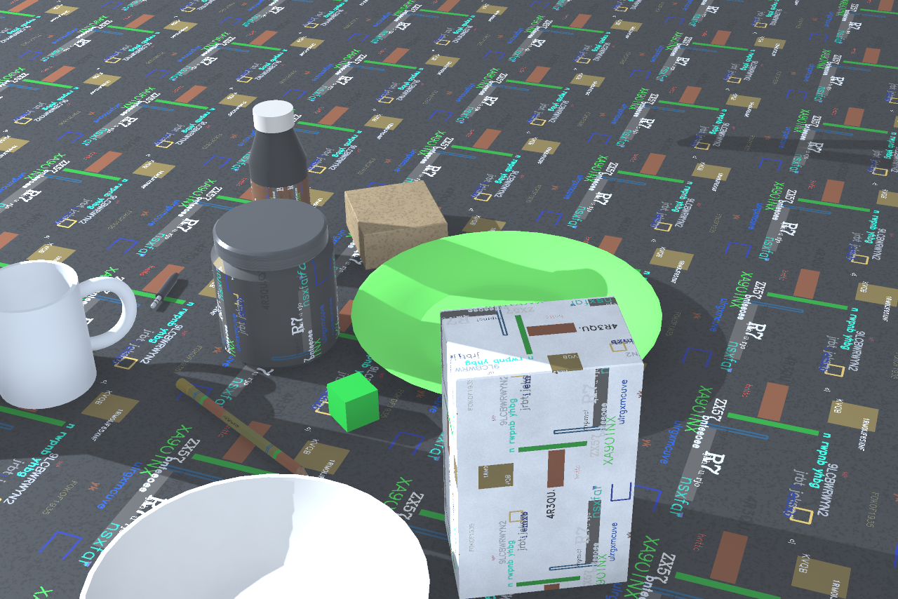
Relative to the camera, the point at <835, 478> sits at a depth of 0.829 m.
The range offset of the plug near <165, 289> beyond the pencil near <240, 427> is 0.146 m.
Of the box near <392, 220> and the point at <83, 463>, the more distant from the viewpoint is the box near <392, 220>.
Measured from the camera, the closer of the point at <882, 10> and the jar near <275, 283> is the jar near <275, 283>.
